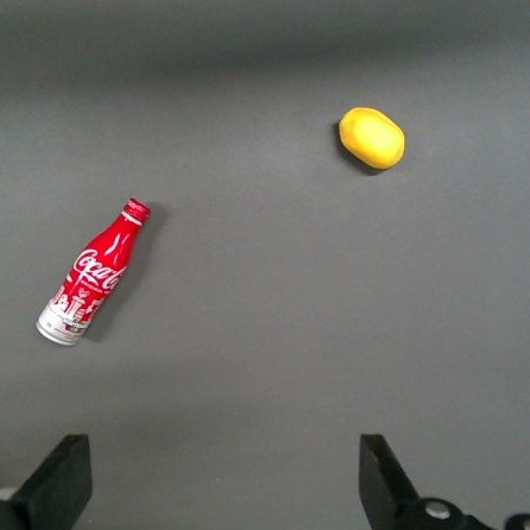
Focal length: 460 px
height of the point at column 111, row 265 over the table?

about 40mm

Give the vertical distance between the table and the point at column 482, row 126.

about 0mm

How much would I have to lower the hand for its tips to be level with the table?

about 417mm

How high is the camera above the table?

about 563mm

